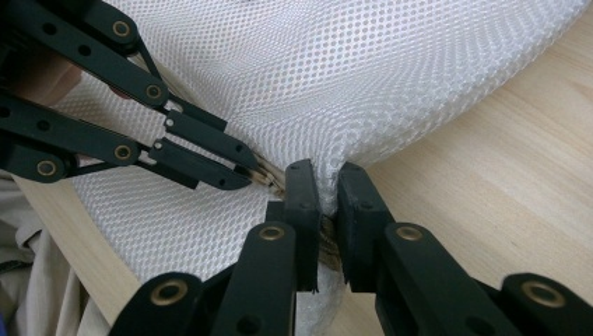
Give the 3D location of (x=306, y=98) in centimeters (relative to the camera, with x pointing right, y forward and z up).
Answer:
(0.6, 16.2, 3.7)

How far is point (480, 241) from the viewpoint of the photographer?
145 mm

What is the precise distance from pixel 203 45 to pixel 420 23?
0.427 feet

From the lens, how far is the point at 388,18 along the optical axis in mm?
167

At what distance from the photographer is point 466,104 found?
12.6 centimetres

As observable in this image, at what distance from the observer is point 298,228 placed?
7.6cm

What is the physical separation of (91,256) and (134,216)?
0.049 meters

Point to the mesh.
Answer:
[350, 63]

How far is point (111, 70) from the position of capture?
0.356 feet

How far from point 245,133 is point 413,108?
75 mm

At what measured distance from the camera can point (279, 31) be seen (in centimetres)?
18.9

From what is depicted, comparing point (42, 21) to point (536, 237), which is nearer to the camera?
point (42, 21)

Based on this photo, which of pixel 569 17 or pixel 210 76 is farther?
pixel 210 76

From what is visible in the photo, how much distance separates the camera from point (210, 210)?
15.0 centimetres

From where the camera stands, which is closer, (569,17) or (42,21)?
(42,21)

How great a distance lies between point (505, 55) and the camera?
12.5cm

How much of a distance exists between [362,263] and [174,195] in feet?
0.386

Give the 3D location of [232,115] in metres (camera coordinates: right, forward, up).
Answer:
(-0.036, 0.171, 0.029)
